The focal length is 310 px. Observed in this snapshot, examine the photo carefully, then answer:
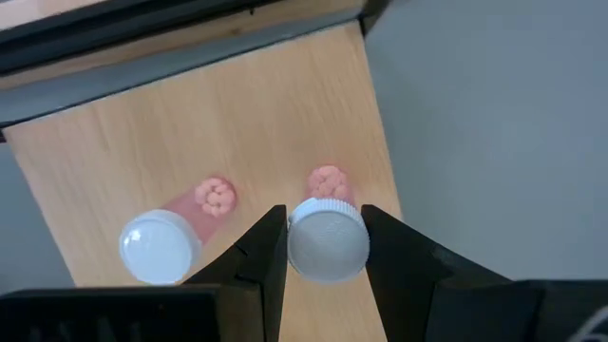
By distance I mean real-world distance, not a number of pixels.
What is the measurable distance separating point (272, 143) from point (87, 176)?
104 millimetres

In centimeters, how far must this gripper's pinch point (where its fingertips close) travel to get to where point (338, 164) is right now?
5.2

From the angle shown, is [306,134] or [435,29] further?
[435,29]

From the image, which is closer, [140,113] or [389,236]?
[389,236]

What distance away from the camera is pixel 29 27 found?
0.613 feet

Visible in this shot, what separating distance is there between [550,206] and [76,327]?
25.0cm

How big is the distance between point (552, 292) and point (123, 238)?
4.59 inches

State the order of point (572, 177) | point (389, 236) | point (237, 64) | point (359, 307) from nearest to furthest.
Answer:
point (389, 236)
point (237, 64)
point (359, 307)
point (572, 177)

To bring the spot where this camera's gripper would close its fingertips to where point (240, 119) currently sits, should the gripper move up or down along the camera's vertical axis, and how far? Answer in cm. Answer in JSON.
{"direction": "up", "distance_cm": 4.5}

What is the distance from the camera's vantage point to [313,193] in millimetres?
152

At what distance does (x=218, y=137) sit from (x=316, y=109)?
0.170 ft

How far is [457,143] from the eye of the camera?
0.195 m

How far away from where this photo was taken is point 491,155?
19.5 cm

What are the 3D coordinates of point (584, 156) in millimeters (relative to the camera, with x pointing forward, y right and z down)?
(191, 176, -10)

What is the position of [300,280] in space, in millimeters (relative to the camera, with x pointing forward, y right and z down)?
(173, -1, 61)

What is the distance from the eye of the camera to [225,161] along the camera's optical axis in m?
0.160

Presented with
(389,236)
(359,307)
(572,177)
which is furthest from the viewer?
(572,177)

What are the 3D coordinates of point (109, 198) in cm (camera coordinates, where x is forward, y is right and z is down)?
(16.9, -10.6, 1.4)

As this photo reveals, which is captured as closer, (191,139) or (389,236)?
(389,236)

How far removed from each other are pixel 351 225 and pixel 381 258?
0.041 feet

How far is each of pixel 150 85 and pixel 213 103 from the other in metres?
0.033

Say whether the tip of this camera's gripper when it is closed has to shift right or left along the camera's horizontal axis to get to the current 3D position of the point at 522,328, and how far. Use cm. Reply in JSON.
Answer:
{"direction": "right", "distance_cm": 1.7}

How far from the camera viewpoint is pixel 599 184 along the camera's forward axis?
19.4 cm

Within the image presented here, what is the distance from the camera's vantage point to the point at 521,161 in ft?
0.639

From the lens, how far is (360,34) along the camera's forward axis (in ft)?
0.465

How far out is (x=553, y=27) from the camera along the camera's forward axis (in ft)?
0.578

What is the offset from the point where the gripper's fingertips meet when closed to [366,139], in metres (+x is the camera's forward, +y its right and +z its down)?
(0.043, 0.021, -0.035)
